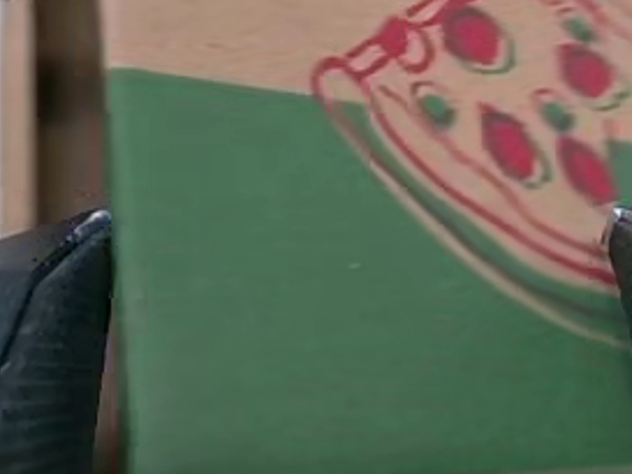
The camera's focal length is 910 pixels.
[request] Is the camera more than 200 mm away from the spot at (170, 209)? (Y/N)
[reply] N
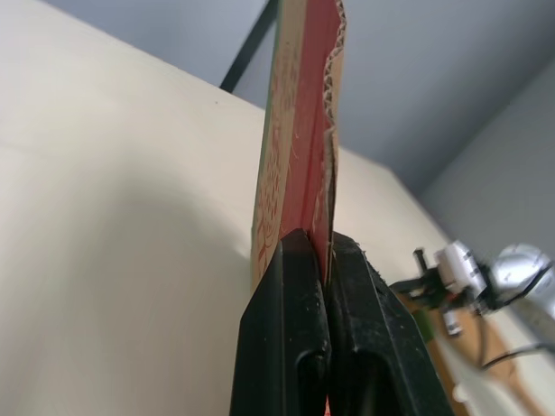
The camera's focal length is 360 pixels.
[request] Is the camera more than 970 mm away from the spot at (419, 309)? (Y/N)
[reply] N
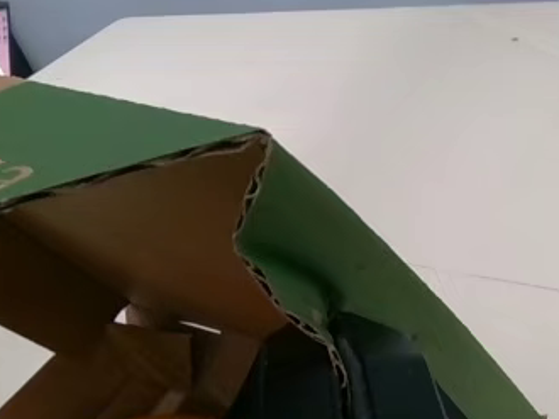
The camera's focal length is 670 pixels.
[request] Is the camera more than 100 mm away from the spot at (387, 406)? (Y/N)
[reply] N
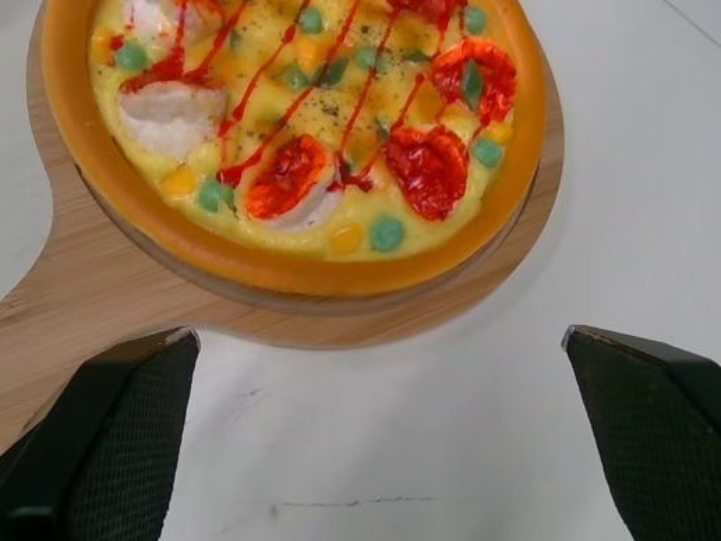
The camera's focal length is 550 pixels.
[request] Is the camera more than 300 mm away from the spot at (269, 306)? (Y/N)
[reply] N
